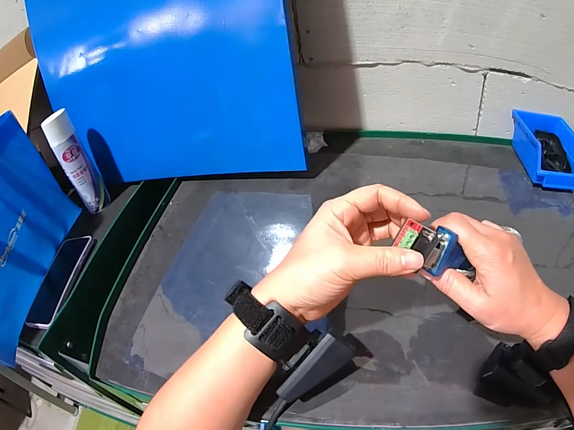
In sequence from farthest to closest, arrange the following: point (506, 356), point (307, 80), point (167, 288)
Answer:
point (307, 80) → point (167, 288) → point (506, 356)

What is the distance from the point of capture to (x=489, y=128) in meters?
0.498

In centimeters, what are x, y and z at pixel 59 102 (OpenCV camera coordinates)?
(-43.9, -22.5, 50.6)

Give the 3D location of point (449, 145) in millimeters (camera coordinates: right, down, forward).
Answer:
(273, -126, 518)

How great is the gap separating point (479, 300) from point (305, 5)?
46.6 centimetres

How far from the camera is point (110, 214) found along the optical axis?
0.534 meters

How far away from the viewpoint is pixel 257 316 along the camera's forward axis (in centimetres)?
22.9

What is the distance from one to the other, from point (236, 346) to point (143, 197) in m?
0.410

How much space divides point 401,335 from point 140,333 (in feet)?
0.934

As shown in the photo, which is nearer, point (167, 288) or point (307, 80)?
point (167, 288)

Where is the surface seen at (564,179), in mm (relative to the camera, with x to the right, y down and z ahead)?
(412, -69, 376)

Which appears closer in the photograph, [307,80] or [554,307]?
[554,307]

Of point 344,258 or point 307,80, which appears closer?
point 344,258

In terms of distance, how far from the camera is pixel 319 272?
0.219 m

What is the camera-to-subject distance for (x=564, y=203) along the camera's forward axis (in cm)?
37.5

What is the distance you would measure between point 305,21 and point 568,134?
472 millimetres

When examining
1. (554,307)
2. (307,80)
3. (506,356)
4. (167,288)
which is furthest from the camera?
(307,80)

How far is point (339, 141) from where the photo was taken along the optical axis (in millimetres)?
561

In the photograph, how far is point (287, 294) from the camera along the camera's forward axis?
22.9 centimetres

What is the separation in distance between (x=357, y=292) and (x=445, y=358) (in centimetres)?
11.0

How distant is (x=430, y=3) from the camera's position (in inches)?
15.38

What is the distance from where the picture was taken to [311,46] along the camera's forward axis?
0.488 m

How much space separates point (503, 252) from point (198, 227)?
0.377 metres
